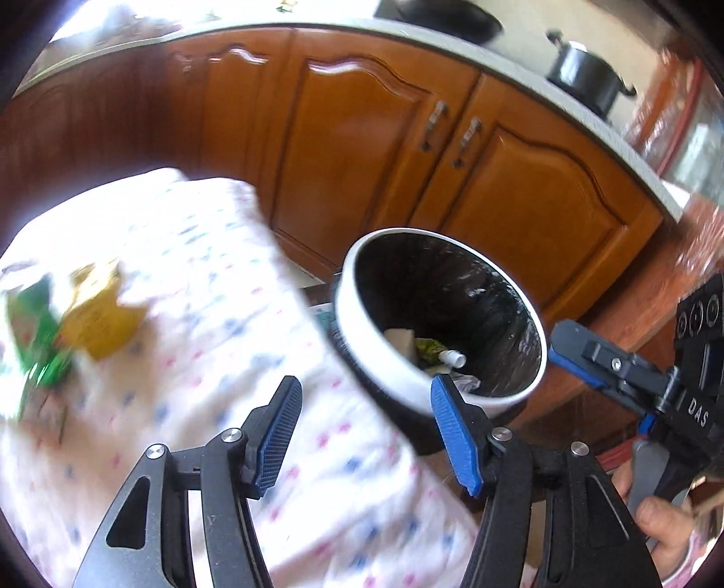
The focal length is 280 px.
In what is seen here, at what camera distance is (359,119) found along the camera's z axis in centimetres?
50.3

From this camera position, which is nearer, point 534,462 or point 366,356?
point 534,462

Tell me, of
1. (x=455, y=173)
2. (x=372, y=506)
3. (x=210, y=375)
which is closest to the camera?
(x=372, y=506)

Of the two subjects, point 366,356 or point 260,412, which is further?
point 366,356

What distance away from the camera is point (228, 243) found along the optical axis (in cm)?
22.7

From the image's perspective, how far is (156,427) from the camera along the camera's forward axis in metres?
0.12

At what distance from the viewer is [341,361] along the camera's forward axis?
0.19 meters

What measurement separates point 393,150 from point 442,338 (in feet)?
1.34

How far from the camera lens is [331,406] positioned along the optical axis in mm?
165

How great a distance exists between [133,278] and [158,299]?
0.04m

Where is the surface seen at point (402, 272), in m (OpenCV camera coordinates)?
(0.037, -0.038, 0.286)

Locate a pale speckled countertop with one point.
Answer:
(521, 64)

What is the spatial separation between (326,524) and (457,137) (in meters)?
0.58

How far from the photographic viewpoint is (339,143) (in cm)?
56.1

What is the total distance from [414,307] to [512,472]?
26.3cm

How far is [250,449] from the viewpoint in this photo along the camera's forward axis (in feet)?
0.23

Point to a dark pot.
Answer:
[584, 75]

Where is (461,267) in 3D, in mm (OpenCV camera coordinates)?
(104, -46, 294)

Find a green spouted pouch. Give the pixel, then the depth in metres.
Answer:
(435, 351), 0.313 metres

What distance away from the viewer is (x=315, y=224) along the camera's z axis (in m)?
0.73
